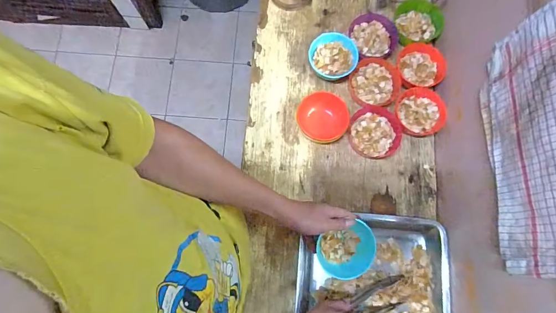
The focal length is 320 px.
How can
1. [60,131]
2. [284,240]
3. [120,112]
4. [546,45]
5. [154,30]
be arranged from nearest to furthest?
1. [60,131]
2. [120,112]
3. [546,45]
4. [284,240]
5. [154,30]

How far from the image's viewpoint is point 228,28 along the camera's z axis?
1.63 m

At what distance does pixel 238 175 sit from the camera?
0.49 meters

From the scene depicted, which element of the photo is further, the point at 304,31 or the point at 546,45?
the point at 304,31

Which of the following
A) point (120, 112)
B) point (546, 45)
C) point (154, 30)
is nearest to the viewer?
point (120, 112)

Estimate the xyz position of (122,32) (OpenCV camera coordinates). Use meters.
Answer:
(-0.790, -0.628, 1.617)

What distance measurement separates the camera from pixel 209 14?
166.6 centimetres

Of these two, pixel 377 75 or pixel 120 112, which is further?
pixel 377 75

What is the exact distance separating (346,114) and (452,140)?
9.33 inches

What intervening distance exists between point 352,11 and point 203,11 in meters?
1.09

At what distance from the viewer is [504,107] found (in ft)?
1.65

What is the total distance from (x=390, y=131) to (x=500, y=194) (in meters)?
0.27

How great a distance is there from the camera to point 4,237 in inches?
6.39

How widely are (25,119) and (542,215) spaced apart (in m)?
0.57

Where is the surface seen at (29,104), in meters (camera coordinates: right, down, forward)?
(-0.169, -0.036, 0.217)

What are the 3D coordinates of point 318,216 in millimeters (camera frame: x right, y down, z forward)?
(68, 102, 543)

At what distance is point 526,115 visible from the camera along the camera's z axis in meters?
0.46

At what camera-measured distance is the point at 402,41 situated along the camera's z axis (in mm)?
775

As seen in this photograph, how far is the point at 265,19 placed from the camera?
0.81 m

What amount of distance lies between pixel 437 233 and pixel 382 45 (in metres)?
0.44

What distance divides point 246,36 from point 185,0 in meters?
0.38

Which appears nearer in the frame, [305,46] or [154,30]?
[305,46]

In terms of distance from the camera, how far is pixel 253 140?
738 millimetres
